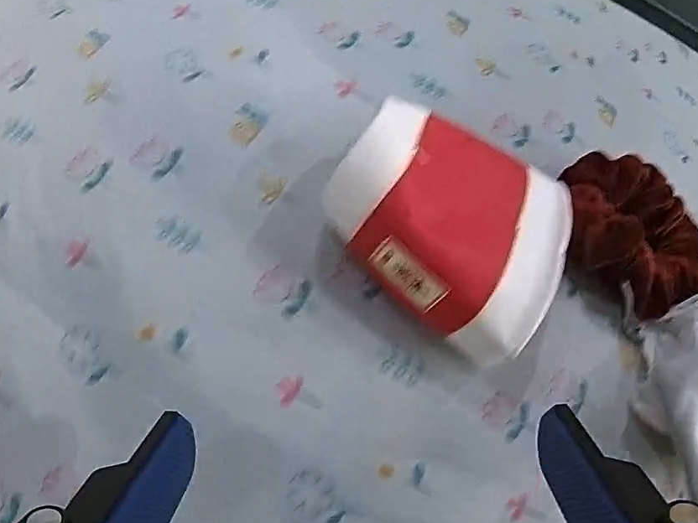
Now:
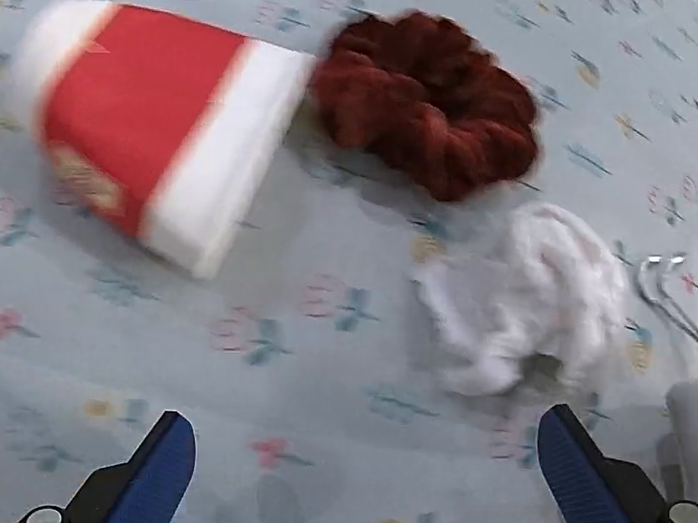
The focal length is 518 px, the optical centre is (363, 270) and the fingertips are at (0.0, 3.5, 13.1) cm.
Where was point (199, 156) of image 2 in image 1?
[509, 272]
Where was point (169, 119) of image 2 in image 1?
[487, 237]
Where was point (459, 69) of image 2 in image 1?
[661, 210]
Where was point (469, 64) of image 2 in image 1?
[670, 208]
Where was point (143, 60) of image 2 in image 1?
[457, 176]
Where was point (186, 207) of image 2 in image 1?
[504, 316]
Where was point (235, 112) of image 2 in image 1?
[530, 237]
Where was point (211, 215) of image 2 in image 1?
[522, 325]
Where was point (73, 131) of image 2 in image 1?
[409, 234]
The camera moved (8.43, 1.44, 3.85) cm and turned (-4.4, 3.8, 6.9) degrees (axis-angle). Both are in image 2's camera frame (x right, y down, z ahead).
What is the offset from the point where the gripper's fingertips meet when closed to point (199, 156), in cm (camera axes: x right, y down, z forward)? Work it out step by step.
In image 1: (509, 272)
Lens distortion: small
Without the rotation = (509, 272) rotated by (4.4, -3.8, -6.9) degrees = (470, 217)
Shift in x = 470 − 199 = 271 px
Pixels from centre = 470 − 363 = 107 px
Depth = (focal length × move right − pixels from centre × move ahead) ÷ shift = (518 × 8.43 − 107 × 3.85) ÷ 271 = (4366.74 − 411.95) ÷ 271 = 3954.79 ÷ 271 = 14.6 cm
Right of the camera ≈ -4.9 cm
Down from the camera ≈ -3.4 cm
From the fingertips = (right, down, depth) − fingertips = (-4.9, -3.4, 14.6) − (0.0, 3.5, 13.1) = (-4.9, -6.9, 1.5) cm
Between the fingers? no
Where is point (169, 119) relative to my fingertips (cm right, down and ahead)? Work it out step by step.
In image 1: (487, 237)
Lens distortion: large, but it has little effect on this depth
Without the rotation = (487, 237) rotated by (4.4, -3.8, -6.9) degrees = (445, 185)
Shift in x = 445 − 169 = 276 px
Pixels from centre = 445 − 363 = 82 px
Depth = (focal length × move right − pixels from centre × move ahead) ÷ shift = (518 × 8.43 − 82 × 3.85) ÷ 276 = (4366.74 − 315.7) ÷ 276 = 4051.04 ÷ 276 = 14.7 cm
Right of the camera ≈ -6.0 cm
Down from the camera ≈ -4.7 cm
From the fingertips = (right, down, depth) − fingertips = (-6.0, -4.7, 14.7) − (0.0, 3.5, 13.1) = (-6.0, -8.2, 1.6) cm
Between the fingers? no
